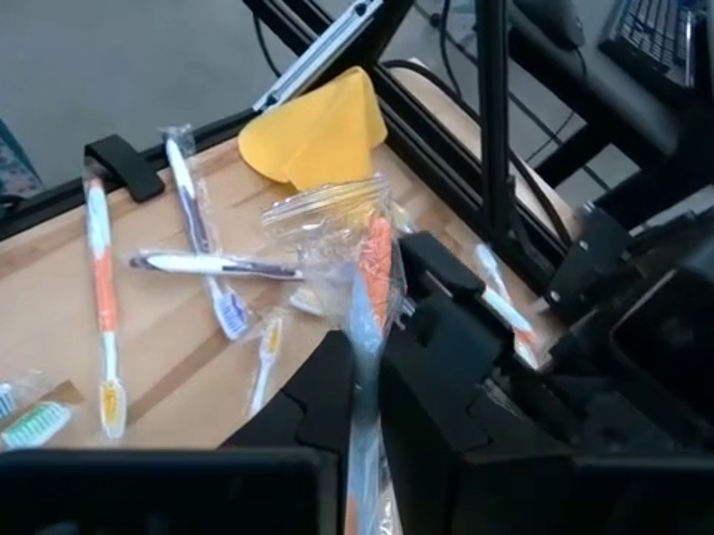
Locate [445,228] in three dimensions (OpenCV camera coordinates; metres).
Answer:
(0.088, -0.040, 0.494)

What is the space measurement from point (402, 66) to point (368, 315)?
1.841 ft

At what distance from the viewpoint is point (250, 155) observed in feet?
1.36

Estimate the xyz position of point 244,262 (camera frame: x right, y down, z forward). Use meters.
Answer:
(-0.082, -0.004, 0.345)

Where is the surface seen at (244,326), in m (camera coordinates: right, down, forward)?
(-0.077, 0.040, 0.325)

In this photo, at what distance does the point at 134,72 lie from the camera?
153.1 cm

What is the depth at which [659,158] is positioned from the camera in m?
0.75

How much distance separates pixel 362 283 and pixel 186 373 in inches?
9.22

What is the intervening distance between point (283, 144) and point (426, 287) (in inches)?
10.74

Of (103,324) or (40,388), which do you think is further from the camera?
(103,324)

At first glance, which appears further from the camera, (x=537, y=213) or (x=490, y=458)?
(x=537, y=213)

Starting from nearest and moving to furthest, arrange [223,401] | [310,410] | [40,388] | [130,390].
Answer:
[310,410] < [40,388] < [130,390] < [223,401]

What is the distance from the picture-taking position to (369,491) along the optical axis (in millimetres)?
102

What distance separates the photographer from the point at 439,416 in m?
0.07

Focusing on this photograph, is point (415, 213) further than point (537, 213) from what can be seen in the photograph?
No

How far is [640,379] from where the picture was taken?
15.4cm

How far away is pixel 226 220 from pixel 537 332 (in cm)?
30.5

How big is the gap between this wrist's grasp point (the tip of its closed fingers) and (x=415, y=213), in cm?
38.6

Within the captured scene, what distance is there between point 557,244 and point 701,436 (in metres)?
0.41

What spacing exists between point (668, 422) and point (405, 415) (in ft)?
0.37

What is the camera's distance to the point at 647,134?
73.6cm

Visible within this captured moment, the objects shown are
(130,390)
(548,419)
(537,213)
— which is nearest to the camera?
(548,419)

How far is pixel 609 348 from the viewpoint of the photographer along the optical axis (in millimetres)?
159

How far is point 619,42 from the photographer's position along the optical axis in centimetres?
77.0

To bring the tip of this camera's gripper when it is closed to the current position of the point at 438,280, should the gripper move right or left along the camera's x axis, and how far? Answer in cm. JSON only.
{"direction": "right", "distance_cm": 2.6}

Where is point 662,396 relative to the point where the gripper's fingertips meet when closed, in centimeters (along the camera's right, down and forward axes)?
(8.9, 1.9, 4.1)

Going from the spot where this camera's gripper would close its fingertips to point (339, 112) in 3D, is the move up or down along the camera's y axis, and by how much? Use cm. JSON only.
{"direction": "up", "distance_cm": 14.6}
